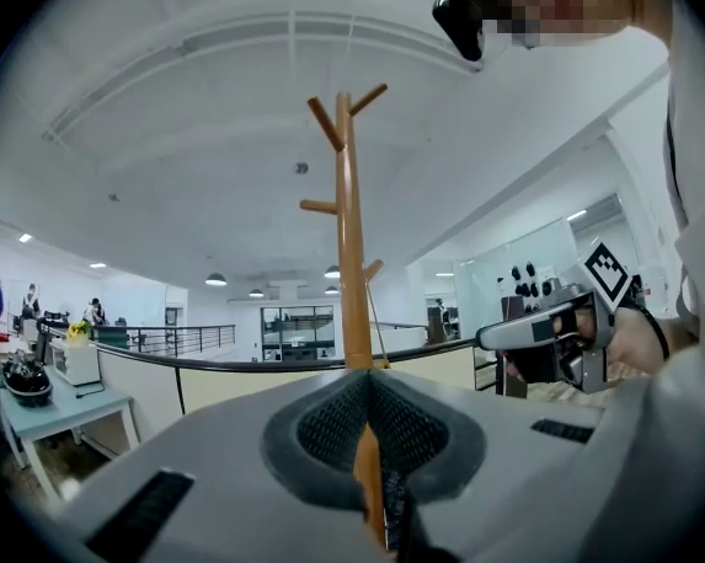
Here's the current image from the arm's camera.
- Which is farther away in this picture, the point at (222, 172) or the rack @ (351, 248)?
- the point at (222, 172)
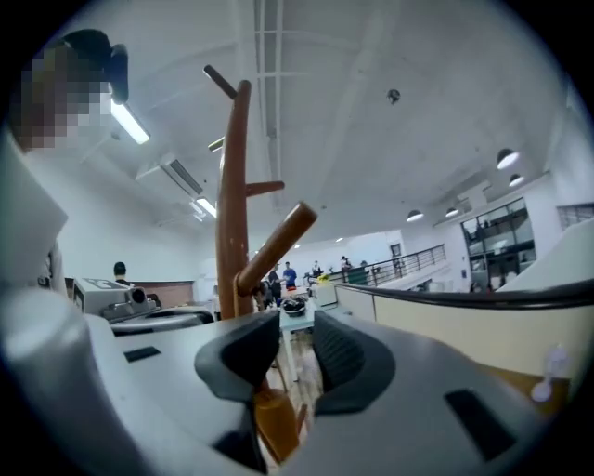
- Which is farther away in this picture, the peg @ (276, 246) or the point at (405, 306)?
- the point at (405, 306)
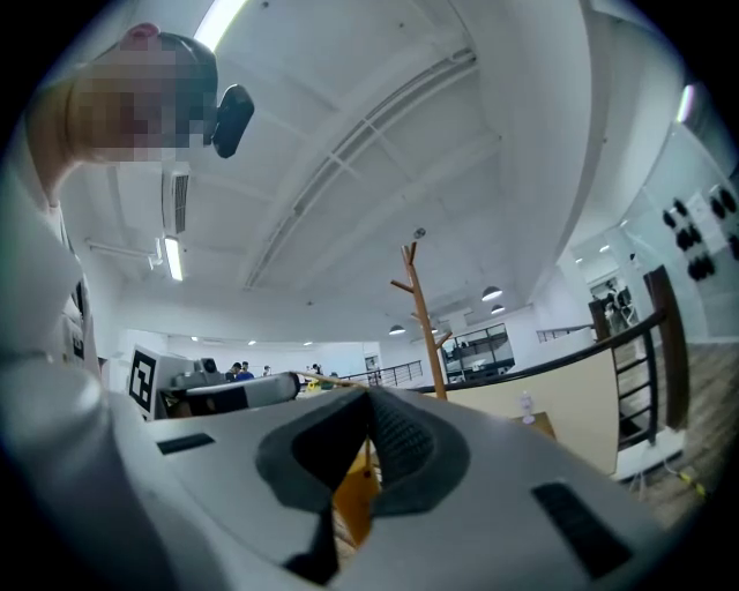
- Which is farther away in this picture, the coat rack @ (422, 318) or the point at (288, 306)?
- the point at (288, 306)
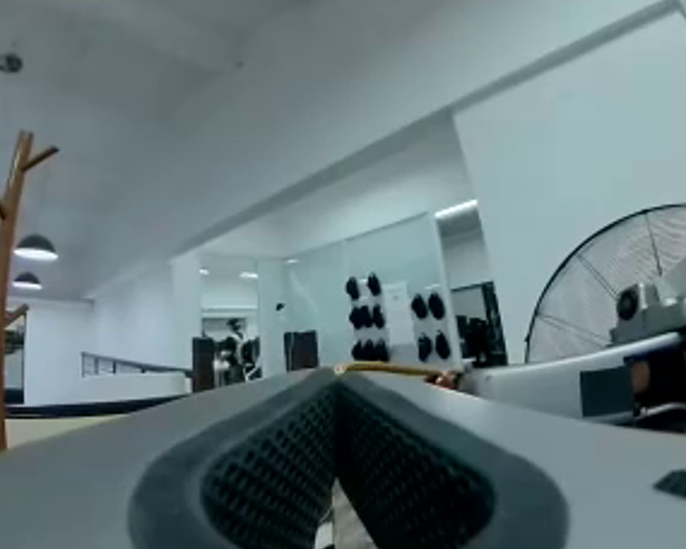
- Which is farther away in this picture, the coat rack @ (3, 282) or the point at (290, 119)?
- the point at (290, 119)
